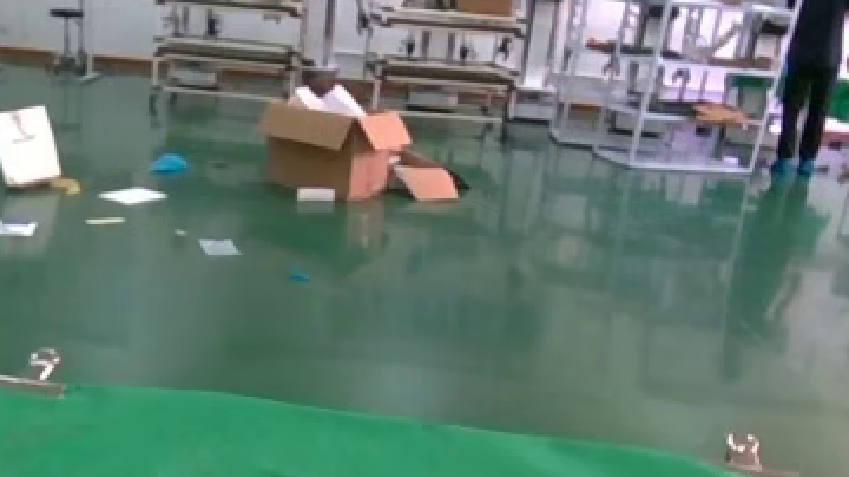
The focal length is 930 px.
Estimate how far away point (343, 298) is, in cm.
292.6
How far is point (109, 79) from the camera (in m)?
5.324
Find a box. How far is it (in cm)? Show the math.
Location: (317, 149)
Opposite edges: (267, 145), (389, 159)
Apparent size = √((389 - 267)² + (159 - 145)²) = 123 px
Real size ≈ 57.4 cm
Distance = focal length × real size / apparent size = 930 × 57.4 / 123 = 434.0 cm
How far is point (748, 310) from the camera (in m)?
2.947
